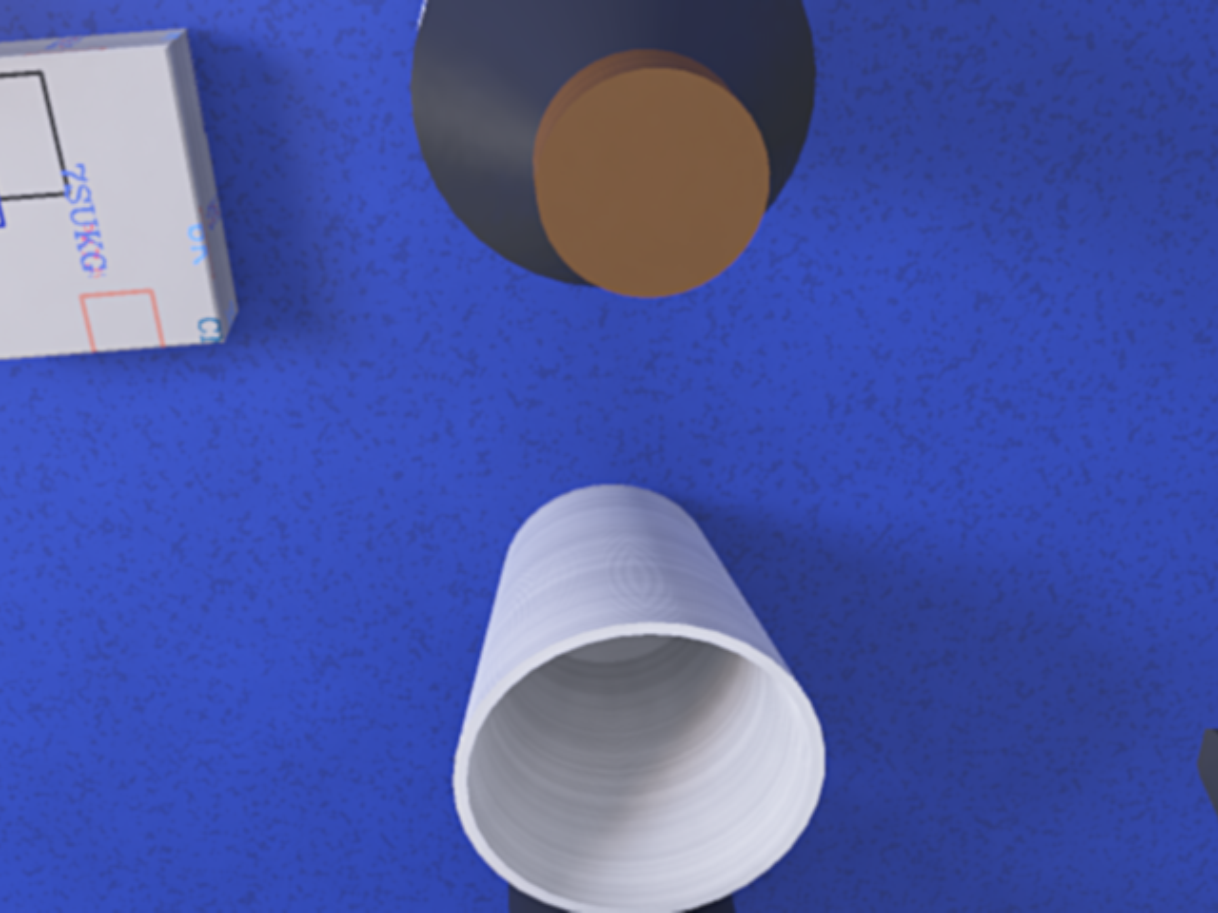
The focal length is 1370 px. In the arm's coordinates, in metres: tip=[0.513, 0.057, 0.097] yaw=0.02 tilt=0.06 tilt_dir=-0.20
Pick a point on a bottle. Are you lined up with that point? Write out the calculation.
Bottle: at (615, 134)
Going straight down, the gripper lands at: (524, 236)
Gap right in the picture ≈ 0.011 m
Gap up in the picture ≈ 0.026 m
Picture right, in the arm's axes = (cos(yaw), sin(yaw)) = (cos(0.02), sin(0.02)) = (1.000, 0.020)
Picture up, in the arm's axes = (-sin(yaw), cos(yaw)) = (-0.020, 1.000)
Move = gap right × picture right + gap up × picture up = 0.011 × (1.000, 0.020) + 0.026 × (-0.020, 1.000) = (0.010, 0.026) m
Goal = tip + move = (0.513, 0.057) + (0.010, 0.026) = (0.523, 0.083) m
Length of the move = √(0.010² + 0.026²) = 0.028 m
Lined up (within 0.02 m)? 0.028 ≥ 0.02, so no
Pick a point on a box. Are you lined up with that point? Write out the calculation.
Box: at (58, 193)
Going straight down, the gripper lands at: (524, 236)
Gap right in the picture ≈ -0.111 m
Gap up in the picture ≈ -0.025 m, ignoring height (the point only appears above the landing spot because of the viewpoint)
Picture right, in the arm's axes = (cos(yaw), sin(yaw)) = (cos(0.02), sin(0.02)) = (1.000, 0.020)
Picture up, in the arm's axes = (-sin(yaw), cos(yaw)) = (-0.020, 1.000)
Move = gap right × picture right + gap up × picture up = -0.111 × (1.000, 0.020) + (-0.025) × (-0.020, 1.000) = (-0.111, -0.027) m
Goal = tip + move = (0.513, 0.057) + (-0.111, -0.027) = (0.402, 0.030) m
Length of the move = √((-0.111)² + (-0.027)²) = 0.114 m
Lined up (within 0.02 m)? 0.114 ≥ 0.02, so no
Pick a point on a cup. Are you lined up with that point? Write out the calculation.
Cup: at (630, 719)
Going straight down, the gripper lands at: (524, 236)
Gap right in the picture ≈ 0.032 m
Gap up in the picture ≈ -0.186 m
Picture right, in the arm's axes = (cos(yaw), sin(yaw)) = (cos(0.02), sin(0.02)) = (1.000, 0.020)
Picture up, in the arm's axes = (-sin(yaw), cos(yaw)) = (-0.020, 1.000)
Move = gap right × picture right + gap up × picture up = 0.032 × (1.000, 0.020) + (-0.186) × (-0.020, 1.000) = (0.036, -0.185) m
Goal = tip + move = (0.513, 0.057) + (0.036, -0.185) = (0.549, -0.128) m
Length of the move = √(0.036² + (-0.185)²) = 0.188 m
Lined up (within 0.02 m)? 0.188 ≥ 0.02, so no
